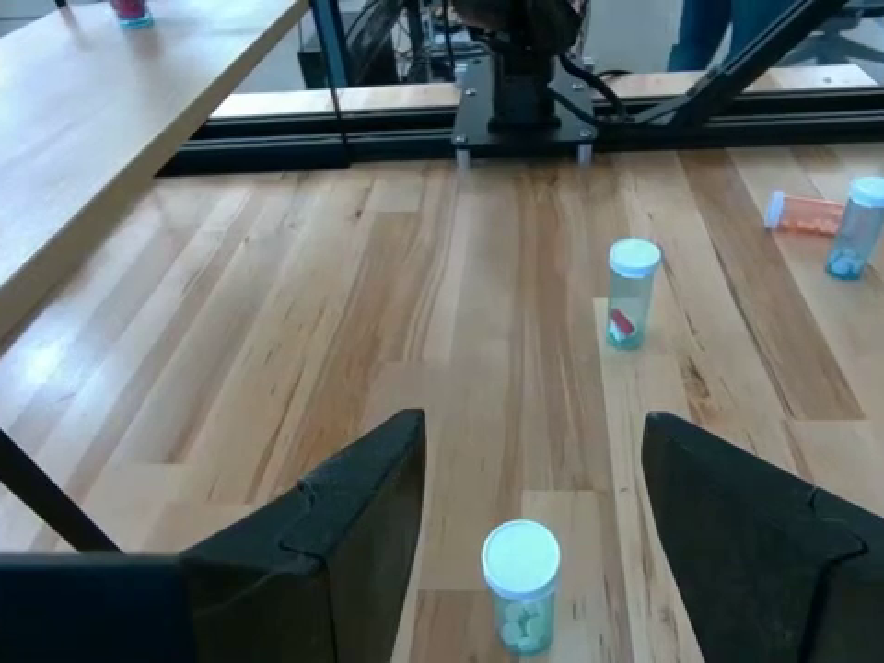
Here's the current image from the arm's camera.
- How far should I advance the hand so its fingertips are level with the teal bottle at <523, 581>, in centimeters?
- Close to 5.7 cm.
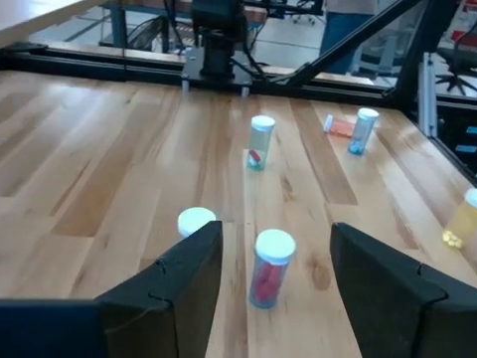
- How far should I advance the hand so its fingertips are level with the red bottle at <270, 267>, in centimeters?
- Close to 8.6 cm.
